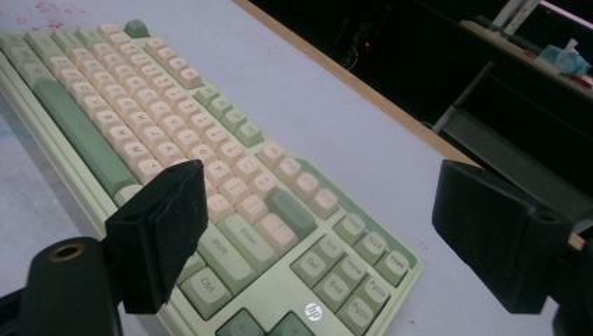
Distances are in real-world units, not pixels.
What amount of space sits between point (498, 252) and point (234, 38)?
1.517ft

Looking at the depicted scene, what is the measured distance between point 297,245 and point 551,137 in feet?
5.311

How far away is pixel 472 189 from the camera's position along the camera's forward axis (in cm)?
8.2

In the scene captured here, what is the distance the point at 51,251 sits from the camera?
0.062 m

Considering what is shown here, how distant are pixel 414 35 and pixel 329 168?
5.424 ft

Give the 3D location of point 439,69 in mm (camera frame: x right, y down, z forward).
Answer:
(746, -510, 1568)

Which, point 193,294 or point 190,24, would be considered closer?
point 193,294

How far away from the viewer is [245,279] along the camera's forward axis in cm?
16.9

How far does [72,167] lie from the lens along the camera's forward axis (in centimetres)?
19.1

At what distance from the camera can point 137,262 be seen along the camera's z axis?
65mm

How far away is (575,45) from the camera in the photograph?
100.2 centimetres

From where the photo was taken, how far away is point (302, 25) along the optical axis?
1.551m

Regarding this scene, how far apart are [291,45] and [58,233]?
0.437 meters

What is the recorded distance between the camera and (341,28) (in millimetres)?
1685

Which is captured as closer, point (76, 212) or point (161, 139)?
point (76, 212)

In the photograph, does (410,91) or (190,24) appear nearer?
(190,24)

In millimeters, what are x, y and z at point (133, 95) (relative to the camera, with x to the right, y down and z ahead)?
(-133, -59, 249)
